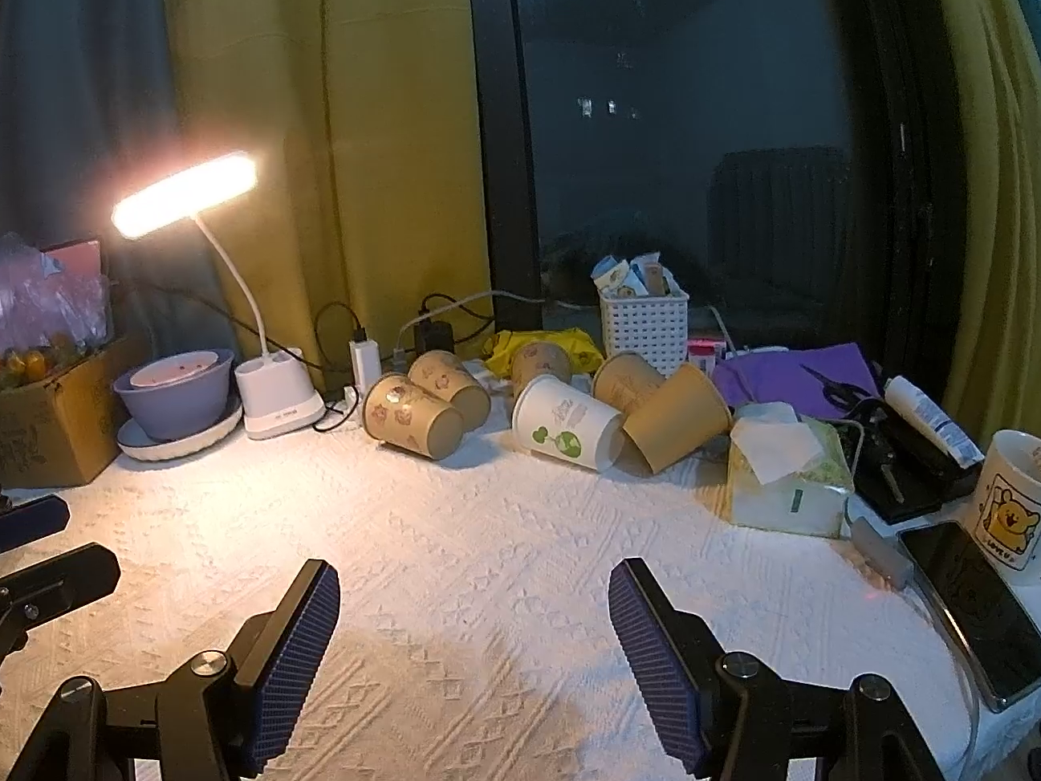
Operator: If the camera pans left, will the desk lamp drift toward the middle of the frame?
Robot: yes
Operator: Turning the camera which way, right or left, would fail to move the purple cloth seen at x=777, y=378 toward the centre of the frame?
Robot: left
